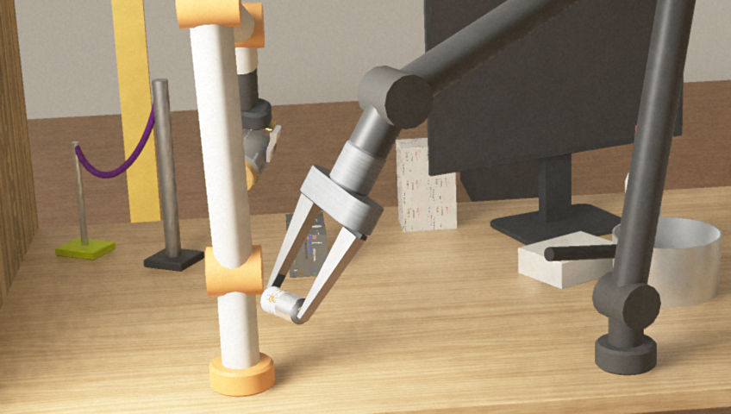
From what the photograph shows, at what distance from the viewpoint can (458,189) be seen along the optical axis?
5372 millimetres

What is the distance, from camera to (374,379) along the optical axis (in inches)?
81.09

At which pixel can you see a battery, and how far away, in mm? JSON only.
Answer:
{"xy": [283, 304], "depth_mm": 1783}

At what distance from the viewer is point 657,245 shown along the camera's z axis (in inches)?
95.58

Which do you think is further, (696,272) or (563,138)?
(563,138)

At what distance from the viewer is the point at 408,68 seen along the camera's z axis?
175.3 centimetres

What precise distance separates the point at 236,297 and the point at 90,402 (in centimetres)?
25.1

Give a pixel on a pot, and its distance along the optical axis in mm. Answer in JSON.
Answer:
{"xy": [669, 266], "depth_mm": 2266}

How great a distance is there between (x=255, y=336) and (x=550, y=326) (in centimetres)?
47.3

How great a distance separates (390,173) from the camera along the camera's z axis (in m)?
5.617

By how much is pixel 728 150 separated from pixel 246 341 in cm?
406.6

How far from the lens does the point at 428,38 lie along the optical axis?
249.3cm

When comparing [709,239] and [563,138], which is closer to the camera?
[709,239]

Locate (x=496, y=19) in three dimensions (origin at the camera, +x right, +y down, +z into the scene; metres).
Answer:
(0.158, -0.227, 1.795)

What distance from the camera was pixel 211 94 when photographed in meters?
1.835

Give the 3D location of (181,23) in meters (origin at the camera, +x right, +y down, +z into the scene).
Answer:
(-0.221, -0.220, 1.776)

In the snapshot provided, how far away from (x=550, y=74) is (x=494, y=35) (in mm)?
842

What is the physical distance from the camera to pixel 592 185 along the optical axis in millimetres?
5355
